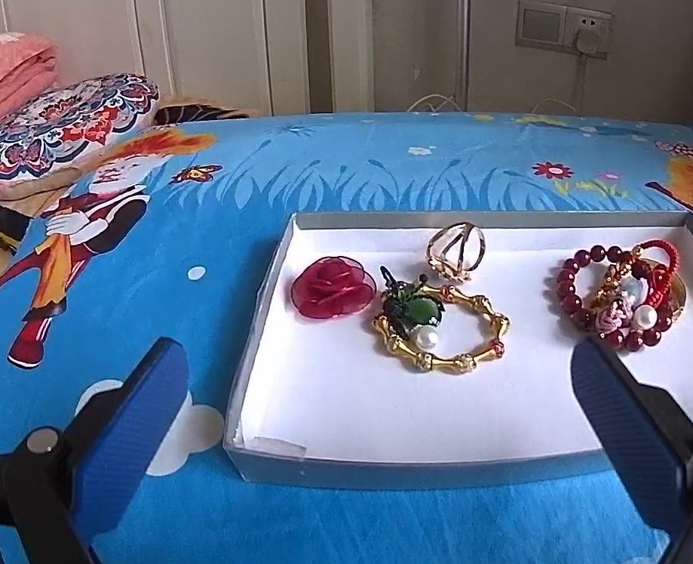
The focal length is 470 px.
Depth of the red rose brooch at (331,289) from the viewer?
The red rose brooch at (331,289) is at a depth of 257 mm.
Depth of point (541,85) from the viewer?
Point (541,85) is at a depth of 737 mm.
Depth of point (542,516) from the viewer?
Point (542,516) is at a depth of 171 mm.
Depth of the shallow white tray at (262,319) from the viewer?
The shallow white tray at (262,319) is at a depth of 233 mm.
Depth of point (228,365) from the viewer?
Point (228,365) is at a depth of 249 mm.
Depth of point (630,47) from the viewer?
Point (630,47) is at a depth of 639 mm.
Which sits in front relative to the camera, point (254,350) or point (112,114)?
Measured from the camera, the closer of point (254,350) and point (112,114) is point (254,350).
